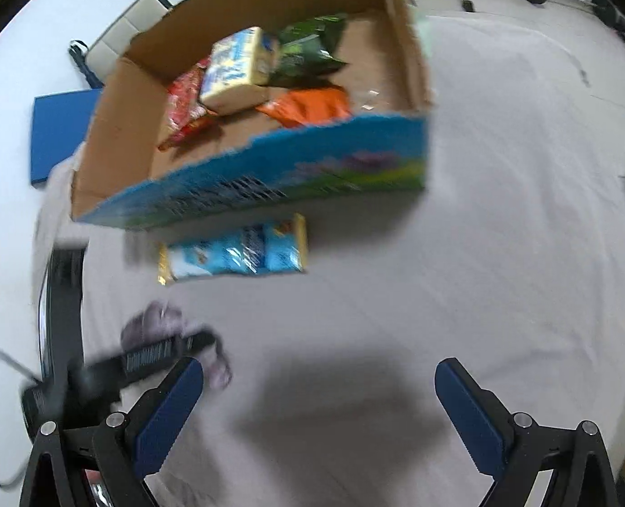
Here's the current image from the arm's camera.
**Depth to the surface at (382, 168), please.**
It's about 213mm away.

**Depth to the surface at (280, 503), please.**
It's about 230mm away.

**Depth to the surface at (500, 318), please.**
It's about 209mm away.

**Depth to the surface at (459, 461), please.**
It's about 186mm away.

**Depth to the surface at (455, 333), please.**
It's about 225mm away.

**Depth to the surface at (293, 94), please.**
It's about 268mm away.

